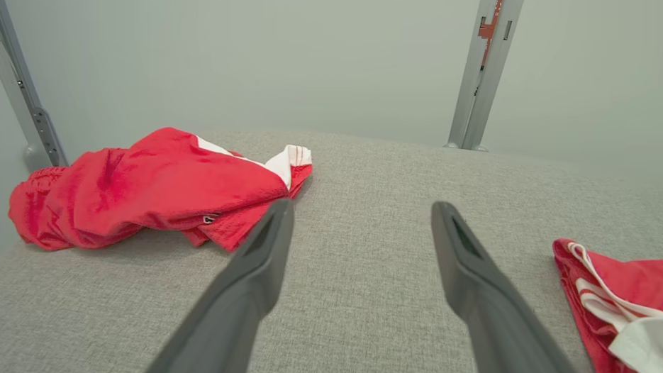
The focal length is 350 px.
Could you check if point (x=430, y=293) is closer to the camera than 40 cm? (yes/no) yes
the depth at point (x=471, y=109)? The estimated depth of point (x=471, y=109) from the camera is 73.3 cm.
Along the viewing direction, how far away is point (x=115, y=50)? The camera sees point (x=115, y=50) at a depth of 76.5 cm.
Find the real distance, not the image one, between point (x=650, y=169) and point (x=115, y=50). Taking depth into account, point (x=650, y=169) and point (x=115, y=50) are 121.8 cm apart.
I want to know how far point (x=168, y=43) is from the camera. The range from the camera to point (x=168, y=43) is 74.4 cm.
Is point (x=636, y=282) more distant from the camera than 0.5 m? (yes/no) no
